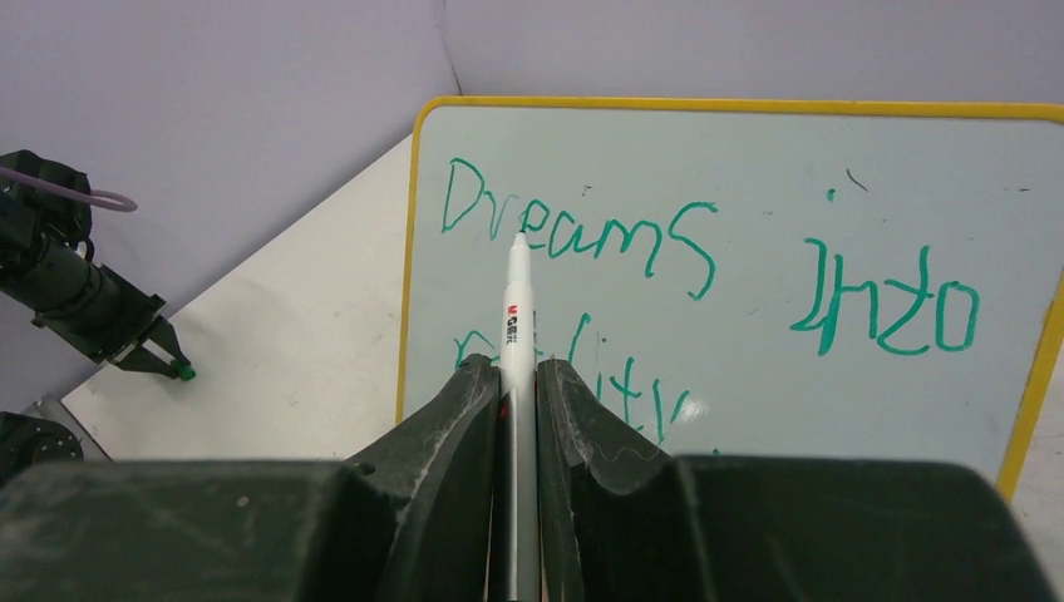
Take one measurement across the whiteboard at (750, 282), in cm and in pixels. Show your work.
True size ≈ 33.9 cm
Endpoints: (408, 262), (1051, 301)
Size in pixels = sqrt((1051 - 408)^2 + (301 - 262)^2) = 644 px
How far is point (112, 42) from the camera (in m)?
0.569
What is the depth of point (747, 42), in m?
0.639
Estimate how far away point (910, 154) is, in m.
0.226
